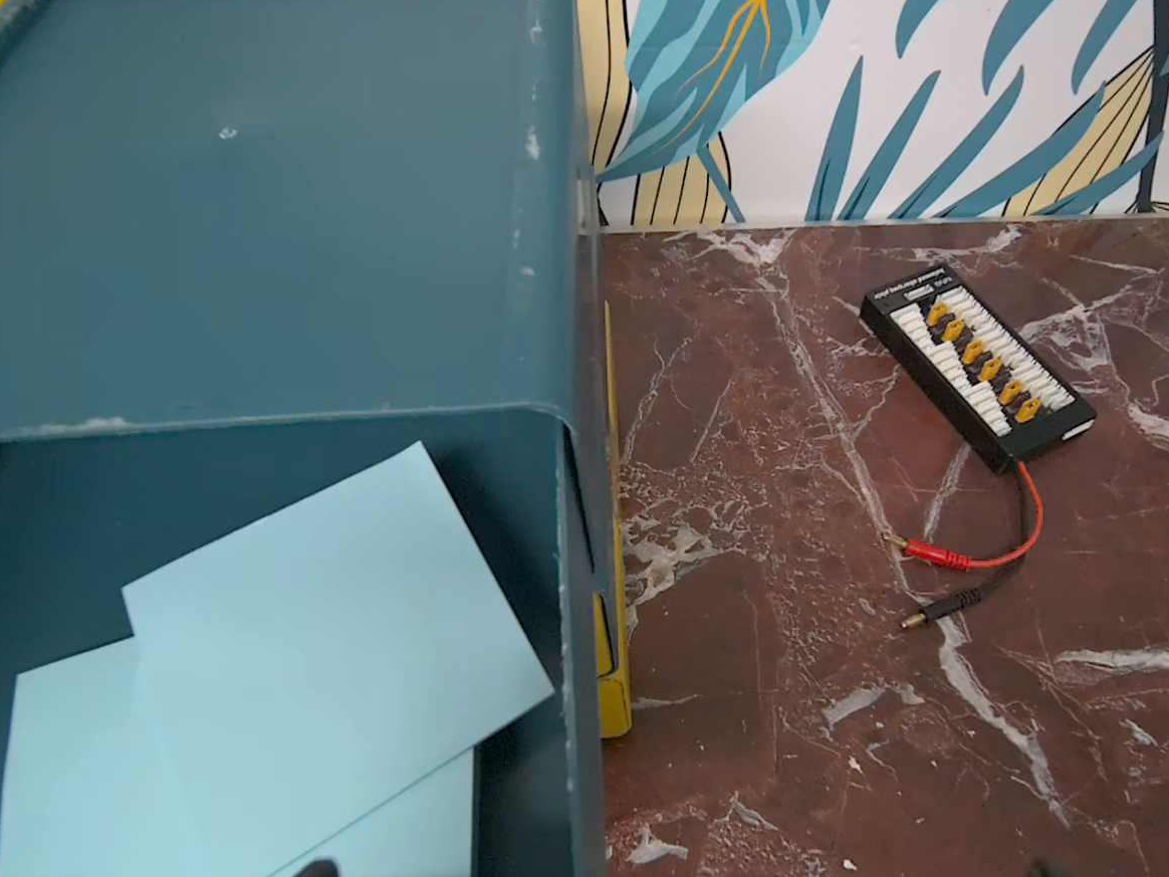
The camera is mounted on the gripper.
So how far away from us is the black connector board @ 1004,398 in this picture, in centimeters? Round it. 41 cm.
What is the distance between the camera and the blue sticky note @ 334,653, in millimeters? 170 mm.
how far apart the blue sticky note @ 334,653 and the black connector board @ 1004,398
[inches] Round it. 15 in.
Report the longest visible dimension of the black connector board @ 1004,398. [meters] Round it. 0.14 m.
